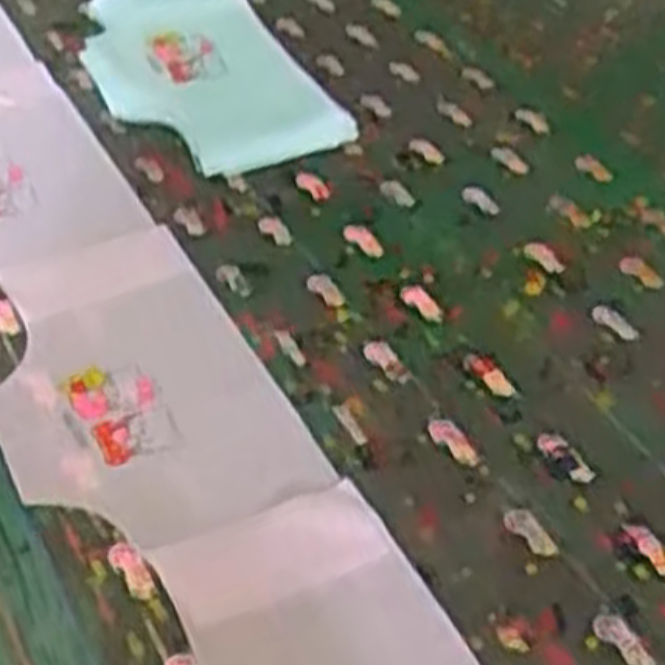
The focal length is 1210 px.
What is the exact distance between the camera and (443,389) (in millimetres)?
766

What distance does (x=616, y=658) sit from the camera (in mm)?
620

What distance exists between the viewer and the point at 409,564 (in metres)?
0.656

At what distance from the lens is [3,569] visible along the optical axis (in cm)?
65.1

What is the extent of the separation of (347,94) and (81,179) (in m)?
0.250

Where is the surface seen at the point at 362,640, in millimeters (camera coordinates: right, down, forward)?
(15, 154, 617)

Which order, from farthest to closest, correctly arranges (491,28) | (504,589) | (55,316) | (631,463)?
1. (491,28)
2. (55,316)
3. (631,463)
4. (504,589)

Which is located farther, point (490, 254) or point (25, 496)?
point (490, 254)

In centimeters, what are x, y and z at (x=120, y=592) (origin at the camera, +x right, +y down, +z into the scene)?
(-11.1, 13.6, 63.9)

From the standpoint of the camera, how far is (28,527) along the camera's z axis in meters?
0.668

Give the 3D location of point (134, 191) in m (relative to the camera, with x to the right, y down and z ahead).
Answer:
(-0.151, -0.107, 0.915)

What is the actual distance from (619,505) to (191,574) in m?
0.243

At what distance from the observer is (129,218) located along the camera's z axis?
2.905 feet

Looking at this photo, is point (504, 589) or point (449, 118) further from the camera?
point (449, 118)

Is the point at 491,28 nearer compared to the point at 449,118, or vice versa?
the point at 449,118

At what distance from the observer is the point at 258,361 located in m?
0.789

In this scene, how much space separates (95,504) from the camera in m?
0.683

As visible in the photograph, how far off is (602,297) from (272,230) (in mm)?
237

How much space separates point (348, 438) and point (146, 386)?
0.134 meters

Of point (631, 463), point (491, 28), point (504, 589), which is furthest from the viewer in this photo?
point (491, 28)

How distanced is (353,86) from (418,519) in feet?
1.615

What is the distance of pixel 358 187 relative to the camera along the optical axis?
93.2cm

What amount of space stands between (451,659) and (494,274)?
315 millimetres
